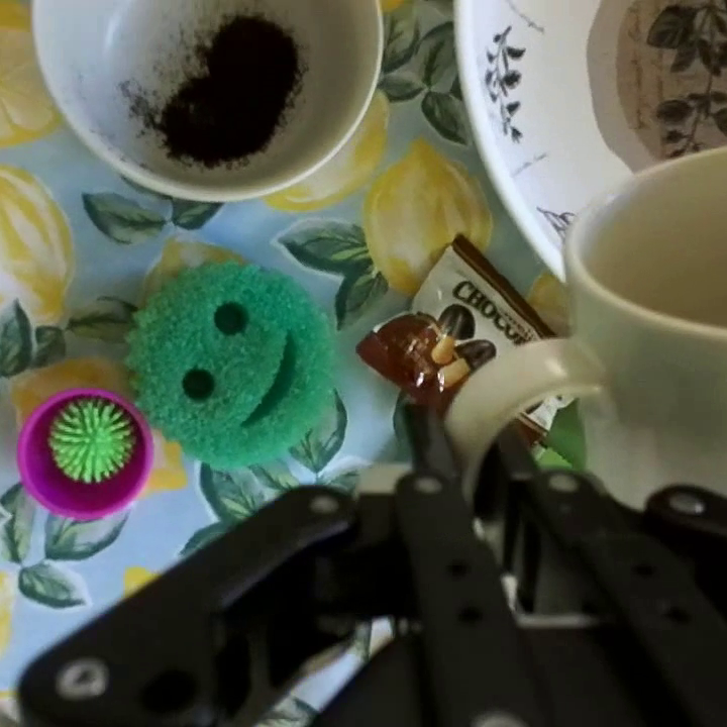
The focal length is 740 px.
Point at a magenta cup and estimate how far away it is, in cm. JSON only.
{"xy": [30, 470], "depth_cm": 33.4}
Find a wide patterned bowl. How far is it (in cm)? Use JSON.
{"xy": [535, 101], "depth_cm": 34.6}
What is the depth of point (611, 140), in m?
0.367
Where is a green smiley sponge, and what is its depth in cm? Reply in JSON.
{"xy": [232, 364], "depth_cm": 34.4}
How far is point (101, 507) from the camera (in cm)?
33.9
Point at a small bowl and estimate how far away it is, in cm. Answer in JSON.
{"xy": [111, 61], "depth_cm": 35.1}
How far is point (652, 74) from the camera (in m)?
0.371
